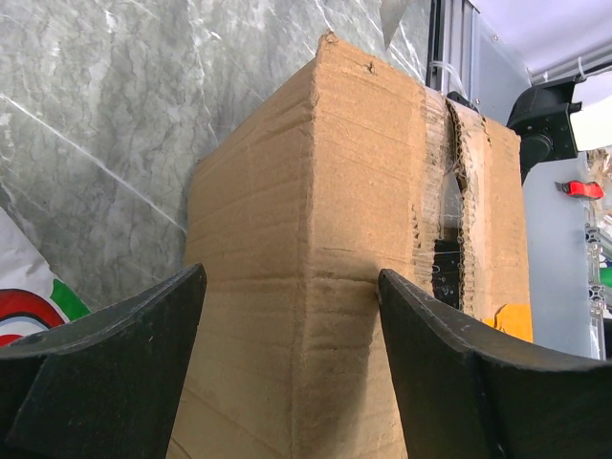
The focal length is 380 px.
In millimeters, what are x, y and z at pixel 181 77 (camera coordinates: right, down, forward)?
(-99, -124, 298)

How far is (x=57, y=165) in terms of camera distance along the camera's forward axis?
9.49 inches

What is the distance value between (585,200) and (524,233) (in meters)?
0.75

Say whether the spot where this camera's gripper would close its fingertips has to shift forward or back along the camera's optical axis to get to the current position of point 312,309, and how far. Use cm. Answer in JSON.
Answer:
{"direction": "back", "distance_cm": 2.6}

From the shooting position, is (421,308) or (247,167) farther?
(247,167)

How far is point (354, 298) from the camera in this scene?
13.4cm

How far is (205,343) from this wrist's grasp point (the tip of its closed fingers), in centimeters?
7.4

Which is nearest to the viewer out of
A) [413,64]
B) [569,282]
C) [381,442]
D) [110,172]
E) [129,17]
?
[381,442]

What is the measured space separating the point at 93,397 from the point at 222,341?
10.1 cm

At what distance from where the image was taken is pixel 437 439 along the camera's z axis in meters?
0.08

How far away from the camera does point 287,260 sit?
133mm

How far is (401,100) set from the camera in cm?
16.7

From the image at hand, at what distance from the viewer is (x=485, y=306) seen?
0.18 m

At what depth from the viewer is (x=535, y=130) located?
1.316ft

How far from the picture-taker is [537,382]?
47 millimetres

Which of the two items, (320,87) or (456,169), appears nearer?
(320,87)

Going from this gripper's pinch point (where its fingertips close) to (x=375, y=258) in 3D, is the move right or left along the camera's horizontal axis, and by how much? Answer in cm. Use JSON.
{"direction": "right", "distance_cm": 3.3}

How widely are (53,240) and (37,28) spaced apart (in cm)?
14.1

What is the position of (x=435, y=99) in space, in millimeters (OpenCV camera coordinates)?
(64, -65, 183)

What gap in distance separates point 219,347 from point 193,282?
0.178ft

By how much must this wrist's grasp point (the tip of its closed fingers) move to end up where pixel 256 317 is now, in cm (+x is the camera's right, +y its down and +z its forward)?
(-1.3, 1.6, -0.2)

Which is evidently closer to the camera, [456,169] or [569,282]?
[456,169]

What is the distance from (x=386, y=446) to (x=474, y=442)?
0.254 ft

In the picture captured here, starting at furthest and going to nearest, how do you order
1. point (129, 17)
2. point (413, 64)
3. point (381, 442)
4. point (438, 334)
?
point (413, 64) > point (129, 17) > point (381, 442) > point (438, 334)

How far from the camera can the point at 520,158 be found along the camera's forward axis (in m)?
0.42

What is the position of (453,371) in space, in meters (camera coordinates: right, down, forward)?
(0.030, 0.028, 0.074)

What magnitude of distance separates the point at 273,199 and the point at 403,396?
0.277ft
